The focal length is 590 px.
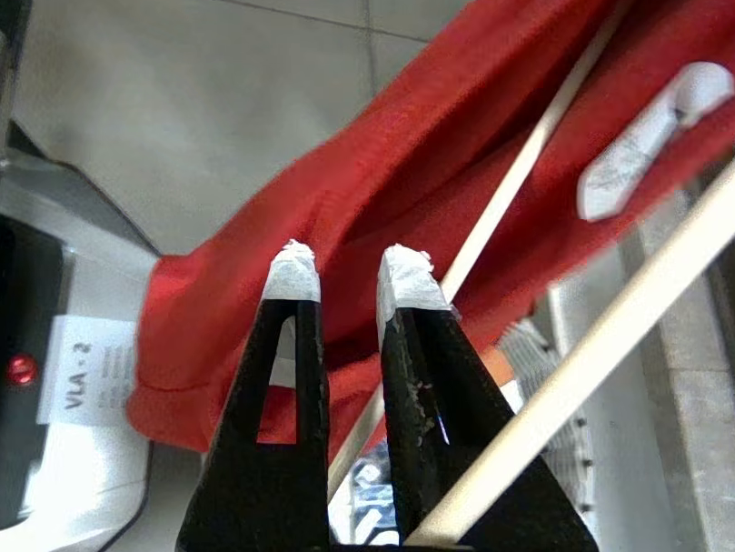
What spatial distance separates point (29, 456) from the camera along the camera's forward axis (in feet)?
1.528

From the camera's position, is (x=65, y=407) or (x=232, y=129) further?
(x=232, y=129)

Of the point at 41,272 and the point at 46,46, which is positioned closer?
the point at 41,272

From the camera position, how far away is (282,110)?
38.33 inches

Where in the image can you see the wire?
(513, 185)

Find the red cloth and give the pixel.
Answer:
(422, 166)

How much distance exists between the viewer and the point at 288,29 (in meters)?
1.041

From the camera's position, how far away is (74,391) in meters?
0.496

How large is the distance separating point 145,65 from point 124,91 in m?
0.064

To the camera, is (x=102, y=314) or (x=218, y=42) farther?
(x=218, y=42)

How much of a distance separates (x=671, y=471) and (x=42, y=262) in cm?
77.5

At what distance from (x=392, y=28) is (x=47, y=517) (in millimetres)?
1014

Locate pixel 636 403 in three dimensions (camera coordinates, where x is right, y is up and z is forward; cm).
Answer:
(36.2, -17.4, 83.9)

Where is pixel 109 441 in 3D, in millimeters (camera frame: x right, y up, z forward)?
(-229, -147, 493)

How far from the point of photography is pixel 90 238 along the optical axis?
555 millimetres

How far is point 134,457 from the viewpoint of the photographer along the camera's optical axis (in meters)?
0.498

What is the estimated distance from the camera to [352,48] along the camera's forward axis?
108.4 cm

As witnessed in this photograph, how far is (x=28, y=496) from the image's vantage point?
454 millimetres

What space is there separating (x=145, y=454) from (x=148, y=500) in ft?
0.163
